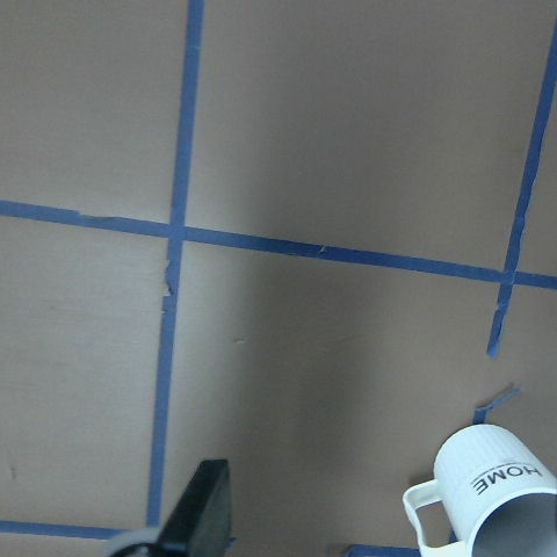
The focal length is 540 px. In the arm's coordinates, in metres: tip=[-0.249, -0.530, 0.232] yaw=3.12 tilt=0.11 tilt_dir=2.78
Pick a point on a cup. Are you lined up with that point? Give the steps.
Cup: pixel (496, 490)
Where the gripper would land: (332, 312)
Error right in the picture: about 0.094 m
Error up in the picture: about -0.103 m
Picture right, in the arm's axes = (cos(yaw), sin(yaw)) = (cos(3.12), sin(3.12)) = (-1.000, 0.022)
Picture up, in the arm's axes = (-sin(yaw), cos(yaw)) = (-0.022, -1.000)
Move = error right * picture right + error up * picture up = 0.094 * (-1.000, 0.022) + (-0.103) * (-0.022, -1.000) = (-0.092, 0.105) m
New position = tip + move = (-0.249, -0.530) + (-0.092, 0.105) = (-0.341, -0.425) m
Length of the move = sqrt((-0.092)^2 + 0.105^2) = 0.140 m
Lined up (within 0.02 m)? 0.140 >= 0.02, so no
